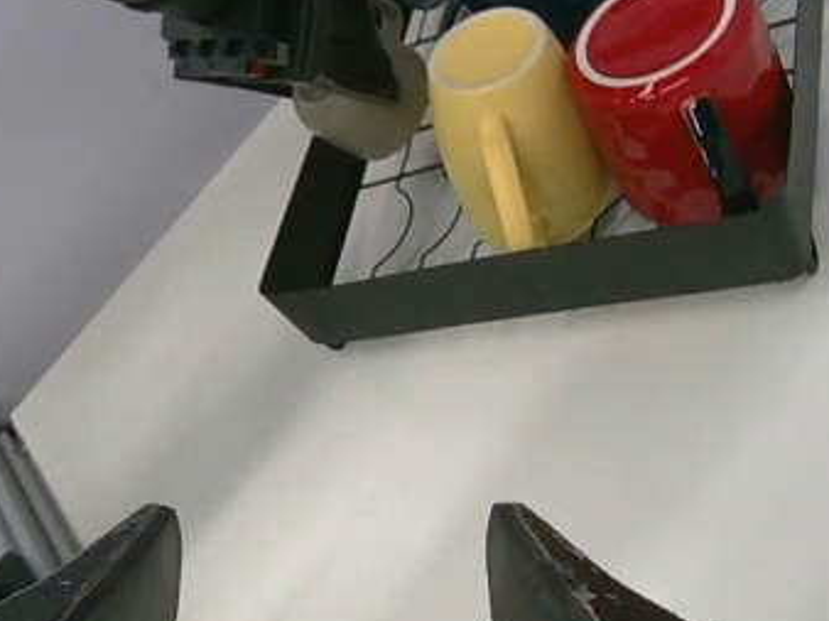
Question: What lateral offset do the fingertips have to make up to be aligned with the yellow cup in mm? Just the number. Positive means right.
Answer: +87

Question: What distance lies between the red mug and the tips of the gripper in mm? Just the number.
Answer: 333

Question: How far is the yellow cup in front of your fingers, counting only the direction they point in mm? Just the number.
Answer: 293

